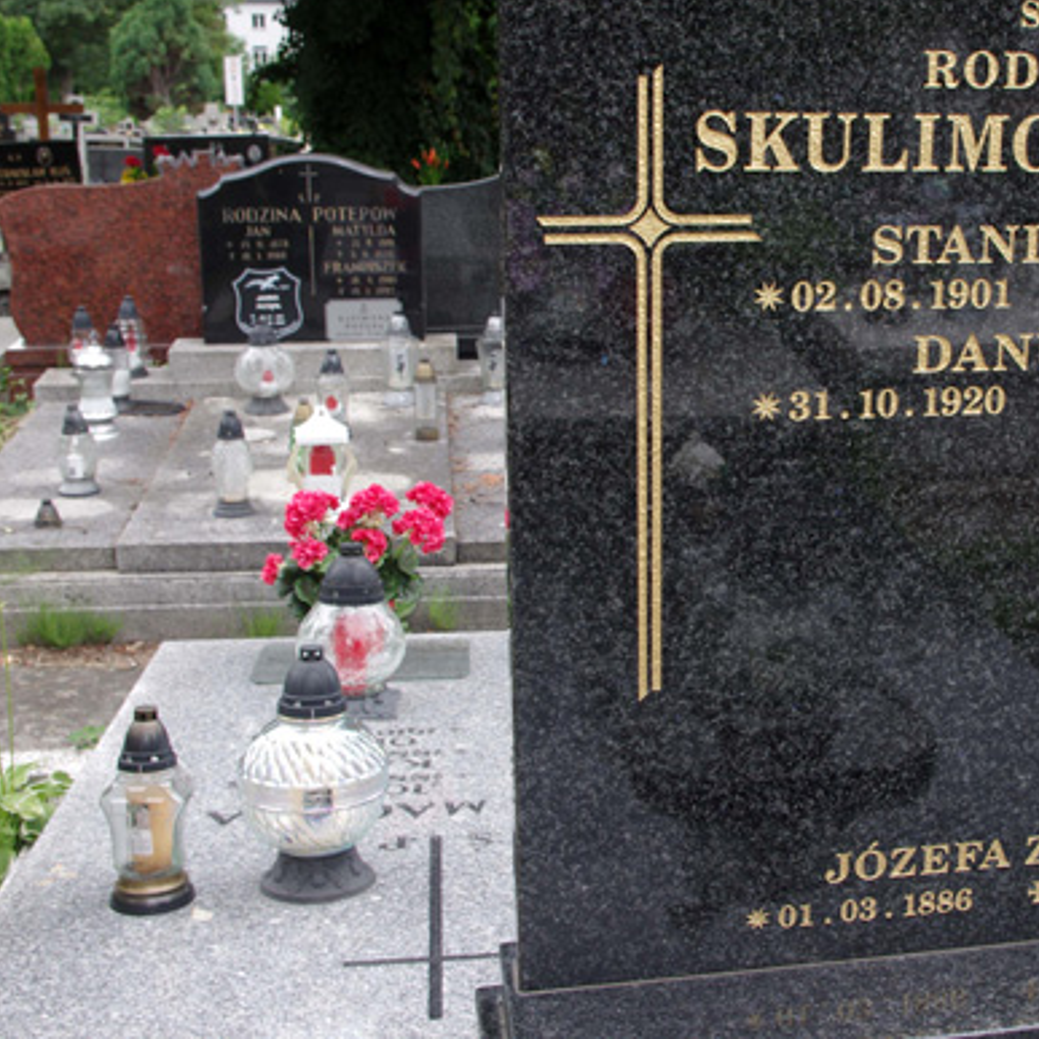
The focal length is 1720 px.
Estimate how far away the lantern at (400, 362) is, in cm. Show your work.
Edges: (398, 308), (397, 405)
Real span ≈ 32.8 cm
Apparent span = sqrt((398 - 397)^2 + (405 - 308)^2) = 97 px
Depth = focal length * real span / apparent span = 1720 * 32.8 / 97 = 581.6 cm
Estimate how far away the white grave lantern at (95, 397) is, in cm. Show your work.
Edges: (90, 343), (101, 440)
Real span ≈ 30.6 cm
Apparent span = sqrt((101 - 90)^2 + (440 - 343)^2) = 98 px
Depth = focal length * real span / apparent span = 1720 * 30.6 / 98 = 537.1 cm
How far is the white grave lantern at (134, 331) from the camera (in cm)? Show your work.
Edges: (122, 297), (145, 375)
Real span ≈ 28.3 cm
Apparent span = sqrt((145 - 122)^2 + (375 - 297)^2) = 81 px
Depth = focal length * real span / apparent span = 1720 * 28.3 / 81 = 600.9 cm
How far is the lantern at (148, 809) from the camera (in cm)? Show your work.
Edges: (143, 704), (149, 915)
Real span ≈ 25.1 cm
Apparent span = sqrt((149 - 143)^2 + (915 - 704)^2) = 211 px
Depth = focal length * real span / apparent span = 1720 * 25.1 / 211 = 204.6 cm
